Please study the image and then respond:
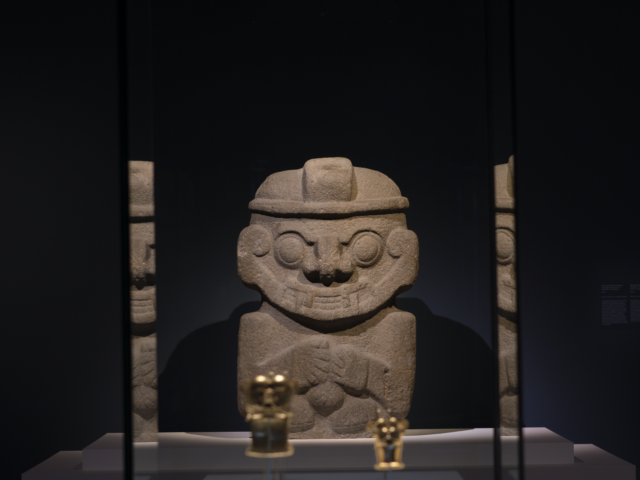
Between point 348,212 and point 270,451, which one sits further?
point 348,212

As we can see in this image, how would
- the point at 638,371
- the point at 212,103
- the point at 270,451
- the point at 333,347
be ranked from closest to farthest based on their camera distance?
1. the point at 270,451
2. the point at 212,103
3. the point at 333,347
4. the point at 638,371

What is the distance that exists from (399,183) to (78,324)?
82.7 inches

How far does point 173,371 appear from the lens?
87.4 inches

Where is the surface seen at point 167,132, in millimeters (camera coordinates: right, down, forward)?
(-480, -337, 2184)

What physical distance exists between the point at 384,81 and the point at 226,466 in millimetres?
1490

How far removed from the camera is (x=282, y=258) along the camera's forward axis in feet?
10.6

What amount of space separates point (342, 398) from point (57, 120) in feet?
7.60

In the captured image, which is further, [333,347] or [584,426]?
[584,426]

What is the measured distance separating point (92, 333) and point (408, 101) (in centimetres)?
242

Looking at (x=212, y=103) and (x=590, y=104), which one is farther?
(x=590, y=104)

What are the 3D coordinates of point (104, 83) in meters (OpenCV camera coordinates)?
(-1.26, -0.91, 4.04)

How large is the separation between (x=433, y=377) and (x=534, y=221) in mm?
1556

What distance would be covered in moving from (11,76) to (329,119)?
7.31ft

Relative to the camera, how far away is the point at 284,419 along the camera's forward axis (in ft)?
6.48

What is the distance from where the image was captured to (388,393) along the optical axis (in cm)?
316

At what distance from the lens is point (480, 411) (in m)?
2.23

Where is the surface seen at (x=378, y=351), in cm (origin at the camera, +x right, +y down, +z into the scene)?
(27, 52, 324)

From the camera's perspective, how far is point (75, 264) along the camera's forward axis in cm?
403

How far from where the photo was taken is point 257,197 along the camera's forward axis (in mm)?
3213

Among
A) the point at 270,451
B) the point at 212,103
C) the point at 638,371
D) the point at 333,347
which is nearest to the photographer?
the point at 270,451

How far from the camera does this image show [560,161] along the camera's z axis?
4018 mm

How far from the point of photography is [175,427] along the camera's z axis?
2.18 meters
